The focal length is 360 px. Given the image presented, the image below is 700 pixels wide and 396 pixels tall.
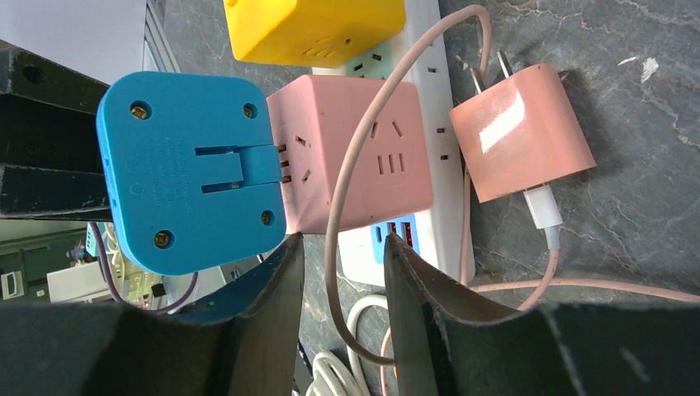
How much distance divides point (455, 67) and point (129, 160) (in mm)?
150

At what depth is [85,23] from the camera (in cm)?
56.7

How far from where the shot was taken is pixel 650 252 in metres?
0.129

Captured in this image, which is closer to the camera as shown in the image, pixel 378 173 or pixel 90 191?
pixel 378 173

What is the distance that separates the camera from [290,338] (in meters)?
0.104

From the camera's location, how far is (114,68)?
64.7 centimetres

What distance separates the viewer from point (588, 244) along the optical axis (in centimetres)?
14.4

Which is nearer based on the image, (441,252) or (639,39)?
(639,39)

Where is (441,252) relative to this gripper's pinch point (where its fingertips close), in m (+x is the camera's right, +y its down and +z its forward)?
(0.046, 0.008, 0.020)

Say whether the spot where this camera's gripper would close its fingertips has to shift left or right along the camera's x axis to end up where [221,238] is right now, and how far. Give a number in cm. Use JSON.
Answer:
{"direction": "left", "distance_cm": 4.3}

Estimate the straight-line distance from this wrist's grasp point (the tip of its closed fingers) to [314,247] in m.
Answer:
0.159

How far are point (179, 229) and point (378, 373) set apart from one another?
0.202 meters

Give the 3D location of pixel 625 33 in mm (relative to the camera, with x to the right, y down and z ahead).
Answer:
(98, -59, 125)

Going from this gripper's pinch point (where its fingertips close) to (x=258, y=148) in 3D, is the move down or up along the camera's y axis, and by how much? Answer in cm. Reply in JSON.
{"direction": "up", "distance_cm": 3.6}

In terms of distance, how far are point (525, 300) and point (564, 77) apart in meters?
0.100

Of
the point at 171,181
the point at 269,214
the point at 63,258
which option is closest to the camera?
the point at 171,181

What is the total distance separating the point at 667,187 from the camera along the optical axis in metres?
0.123

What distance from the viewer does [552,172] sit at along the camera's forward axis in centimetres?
13.0

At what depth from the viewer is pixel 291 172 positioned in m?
0.147

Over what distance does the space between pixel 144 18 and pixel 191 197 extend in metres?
0.642

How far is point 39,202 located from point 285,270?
128 mm

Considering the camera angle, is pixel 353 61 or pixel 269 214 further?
pixel 353 61

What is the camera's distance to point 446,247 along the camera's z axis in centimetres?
17.2

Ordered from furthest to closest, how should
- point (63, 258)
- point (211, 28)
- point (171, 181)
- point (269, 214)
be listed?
point (63, 258) > point (211, 28) > point (269, 214) > point (171, 181)

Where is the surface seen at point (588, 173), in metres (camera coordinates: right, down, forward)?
(0.096, -0.010, 0.141)

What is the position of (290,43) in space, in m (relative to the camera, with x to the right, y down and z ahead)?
(-0.025, -0.069, 0.156)

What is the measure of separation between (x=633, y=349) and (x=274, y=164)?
0.125 meters
